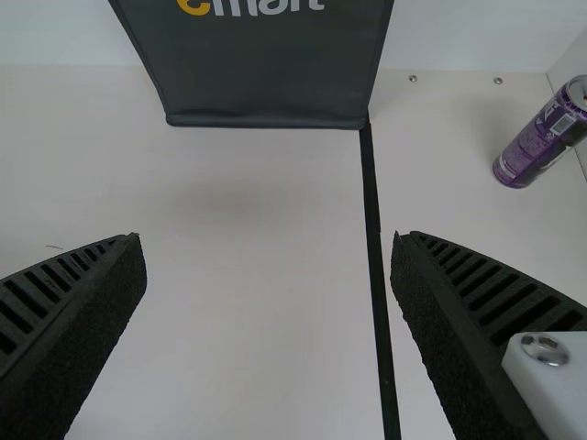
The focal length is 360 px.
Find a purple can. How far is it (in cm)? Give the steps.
Position in the image: (537, 143)
Opposite edges: (532, 118), (567, 150)
Size in pixels = √((567 − 532)² + (150 − 118)²) = 47 px
True size ≈ 5.4 cm
Distance from the camera = focal length × true size / size in pixels = 360 × 5.4 / 47 = 41.4 cm
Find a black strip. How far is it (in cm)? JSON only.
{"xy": [373, 238], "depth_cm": 46.9}
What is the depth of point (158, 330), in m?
0.417
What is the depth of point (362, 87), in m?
0.482
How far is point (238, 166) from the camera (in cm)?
51.4
